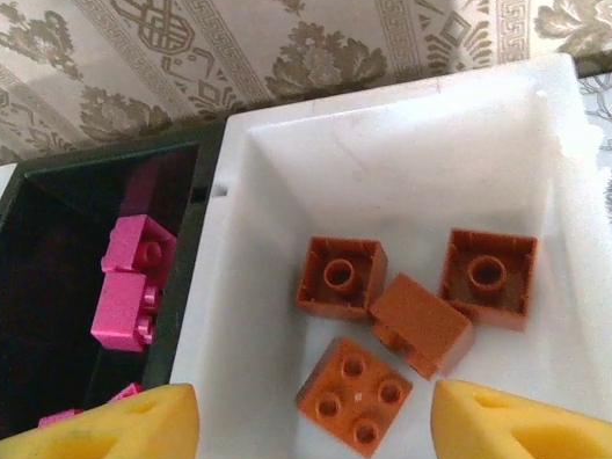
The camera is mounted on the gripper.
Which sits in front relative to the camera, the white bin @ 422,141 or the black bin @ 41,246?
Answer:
The white bin.
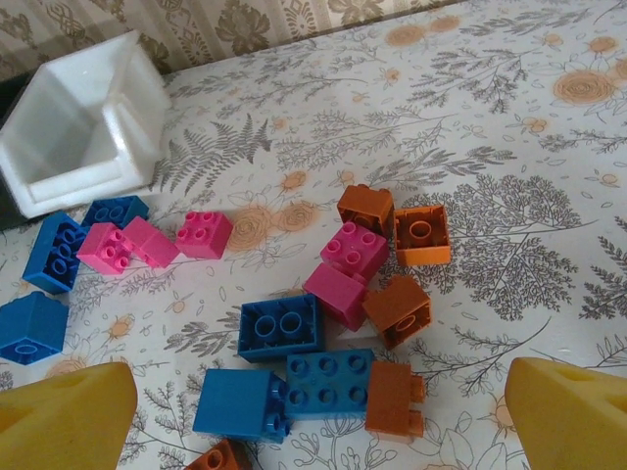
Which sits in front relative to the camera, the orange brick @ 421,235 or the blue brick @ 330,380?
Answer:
The blue brick.
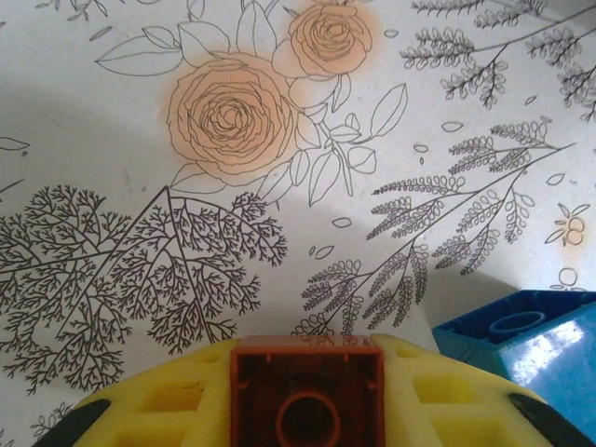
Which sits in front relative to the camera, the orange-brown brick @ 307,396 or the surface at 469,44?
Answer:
The orange-brown brick @ 307,396.
